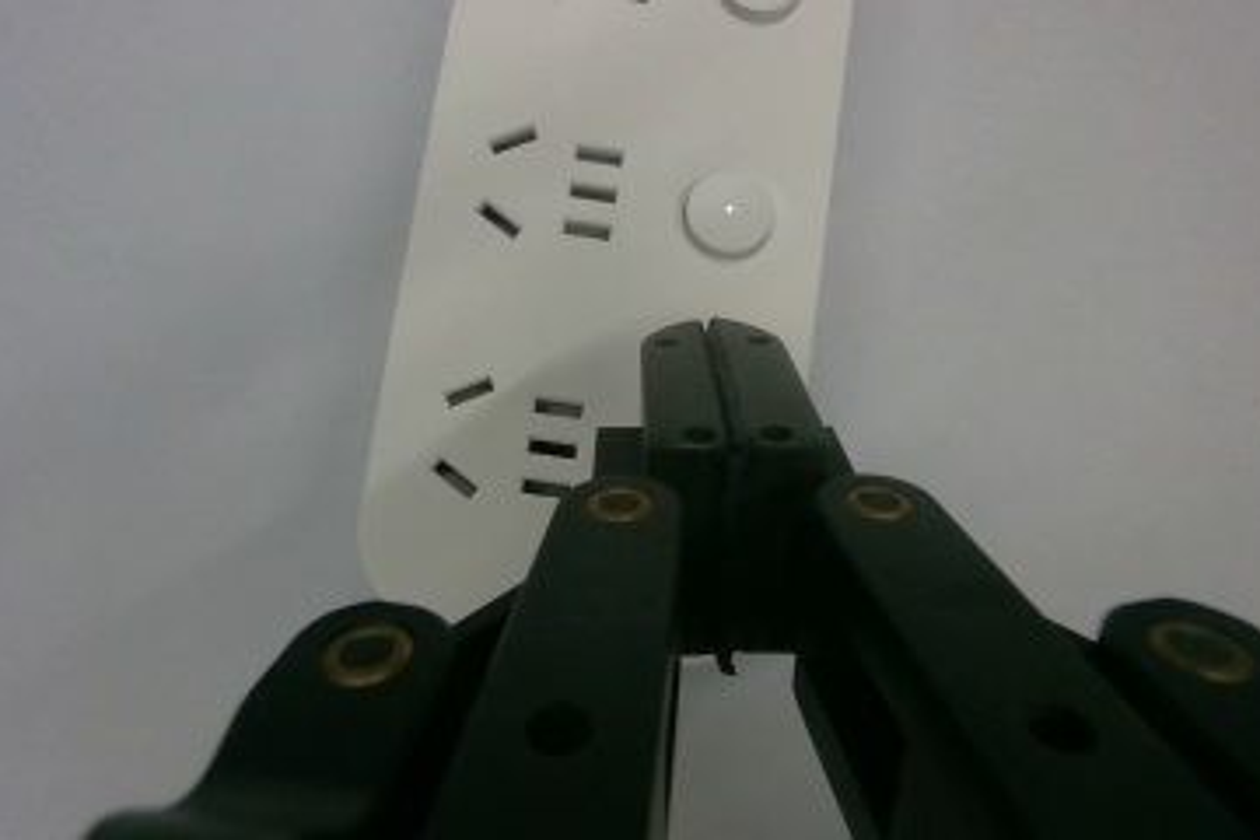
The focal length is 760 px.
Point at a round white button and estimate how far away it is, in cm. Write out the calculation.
Location: (729, 201)
Opposite edges: (687, 215), (775, 215)
Size in the image = 775 - 687 = 88 px
Real size ≈ 1.5 cm
Depth = focal length · real size / size in the image = 760 · 1.5 / 88 = 13.0 cm
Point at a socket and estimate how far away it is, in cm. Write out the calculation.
Location: (628, 173)
Opposite edges: (405, 269), (809, 336)
Size in the image = √((809 - 405)² + (336 - 269)²) = 410 px
Real size ≈ 6.9 cm
Depth = focal length · real size / size in the image = 760 · 6.9 / 410 = 12.8 cm
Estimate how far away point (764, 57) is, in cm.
13.4
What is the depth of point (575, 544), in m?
0.071
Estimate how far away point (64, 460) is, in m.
0.149
